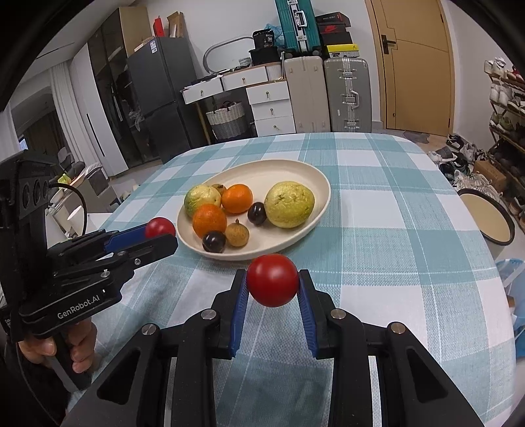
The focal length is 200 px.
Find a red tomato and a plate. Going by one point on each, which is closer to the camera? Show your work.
Red tomato: pixel (272, 276), depth ≈ 10.4 cm
Plate: pixel (259, 175), depth ≈ 31.8 cm
Comparison: 10.4 < 31.8
Closer: red tomato
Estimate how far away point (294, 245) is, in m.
0.206
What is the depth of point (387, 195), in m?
0.236
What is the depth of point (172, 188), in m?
0.384
